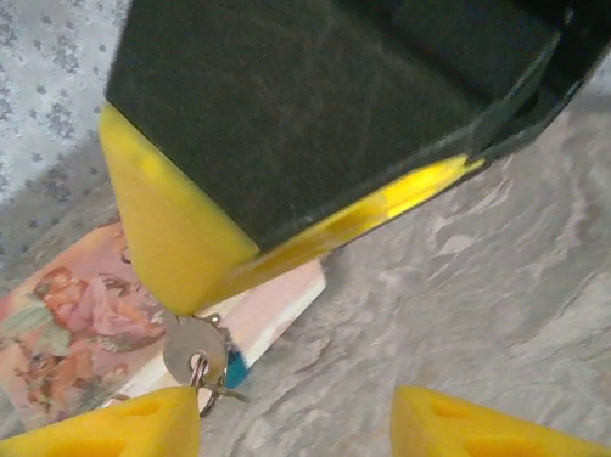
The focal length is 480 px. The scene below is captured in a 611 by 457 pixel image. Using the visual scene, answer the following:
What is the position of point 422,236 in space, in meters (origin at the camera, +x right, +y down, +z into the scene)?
(0.109, 0.007, 0.450)

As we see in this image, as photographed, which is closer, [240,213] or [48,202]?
[240,213]

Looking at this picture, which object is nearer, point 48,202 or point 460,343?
point 460,343

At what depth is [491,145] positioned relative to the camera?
85 mm

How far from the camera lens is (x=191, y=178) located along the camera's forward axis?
0.222ft

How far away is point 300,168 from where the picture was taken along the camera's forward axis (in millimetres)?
62

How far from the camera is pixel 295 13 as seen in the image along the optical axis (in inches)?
2.47

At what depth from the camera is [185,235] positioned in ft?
0.24

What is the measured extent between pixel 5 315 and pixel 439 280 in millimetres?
358

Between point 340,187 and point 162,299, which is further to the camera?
point 162,299

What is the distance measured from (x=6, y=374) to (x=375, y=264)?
0.30m

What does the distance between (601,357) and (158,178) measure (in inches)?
13.92

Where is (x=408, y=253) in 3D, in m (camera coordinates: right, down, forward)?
(0.093, 0.023, 0.439)

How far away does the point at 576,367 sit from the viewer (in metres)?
0.33

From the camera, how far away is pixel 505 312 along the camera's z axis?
370 millimetres

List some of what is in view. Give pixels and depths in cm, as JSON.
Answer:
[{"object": "desk", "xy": [525, 294], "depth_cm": 37.8}]

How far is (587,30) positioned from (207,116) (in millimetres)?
56

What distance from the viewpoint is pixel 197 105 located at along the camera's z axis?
67 mm
